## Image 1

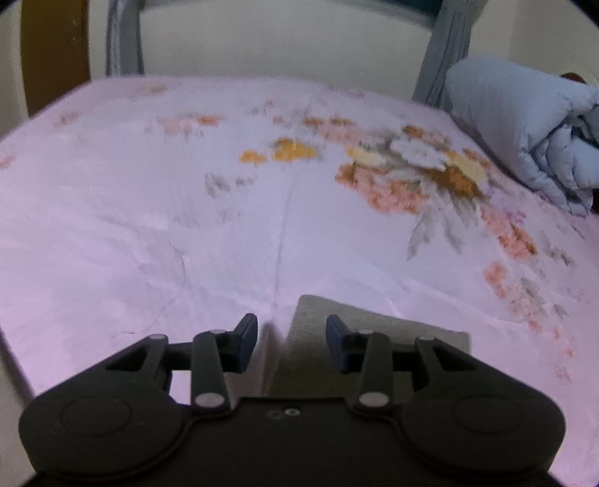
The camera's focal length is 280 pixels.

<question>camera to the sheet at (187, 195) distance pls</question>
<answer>Around 29.1 centimetres.</answer>
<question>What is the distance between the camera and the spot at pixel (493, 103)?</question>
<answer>Around 48.7 centimetres.</answer>
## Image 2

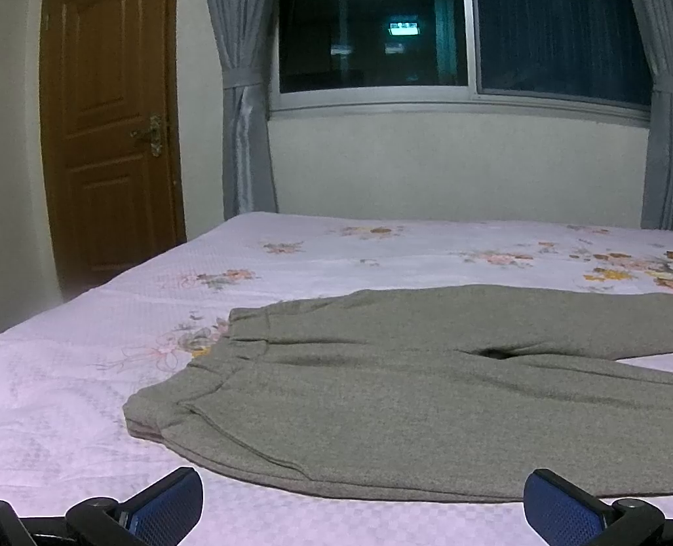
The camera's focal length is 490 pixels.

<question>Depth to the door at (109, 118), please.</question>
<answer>Around 207.2 centimetres.</answer>
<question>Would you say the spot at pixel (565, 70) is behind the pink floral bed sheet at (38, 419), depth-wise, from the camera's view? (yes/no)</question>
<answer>Yes.</answer>
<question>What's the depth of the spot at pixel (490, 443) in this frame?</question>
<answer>Around 29.3 centimetres.</answer>
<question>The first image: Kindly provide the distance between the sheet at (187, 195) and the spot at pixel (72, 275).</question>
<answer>Around 15.3 centimetres.</answer>
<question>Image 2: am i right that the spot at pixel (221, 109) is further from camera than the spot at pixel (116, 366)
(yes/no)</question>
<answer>Yes.</answer>
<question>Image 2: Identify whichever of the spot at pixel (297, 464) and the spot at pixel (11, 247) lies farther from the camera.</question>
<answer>The spot at pixel (11, 247).</answer>
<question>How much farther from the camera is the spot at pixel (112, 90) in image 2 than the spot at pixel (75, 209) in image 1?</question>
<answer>178.6 centimetres.</answer>
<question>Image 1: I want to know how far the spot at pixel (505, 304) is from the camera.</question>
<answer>Around 22.5 centimetres.</answer>
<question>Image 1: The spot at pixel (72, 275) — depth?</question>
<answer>Around 19.7 centimetres.</answer>
